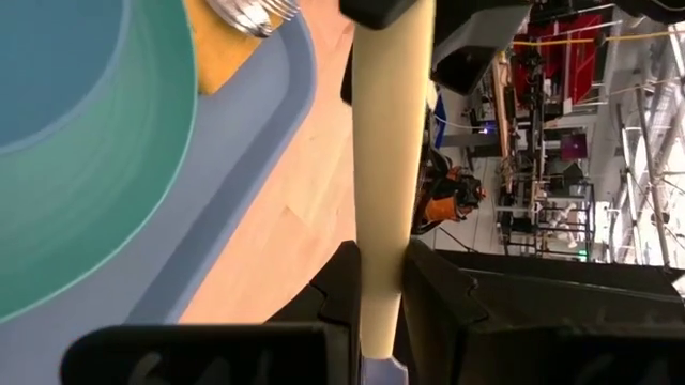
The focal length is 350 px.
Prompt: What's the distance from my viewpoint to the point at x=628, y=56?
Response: About 388.4 cm.

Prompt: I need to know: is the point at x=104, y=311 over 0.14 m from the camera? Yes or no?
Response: yes

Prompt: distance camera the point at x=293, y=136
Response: Around 36.1 cm.

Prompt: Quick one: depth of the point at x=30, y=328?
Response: I'd say 17.8 cm.

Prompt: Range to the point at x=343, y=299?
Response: Maybe 6.6 cm.

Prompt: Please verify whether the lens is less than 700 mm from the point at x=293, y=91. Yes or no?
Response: yes

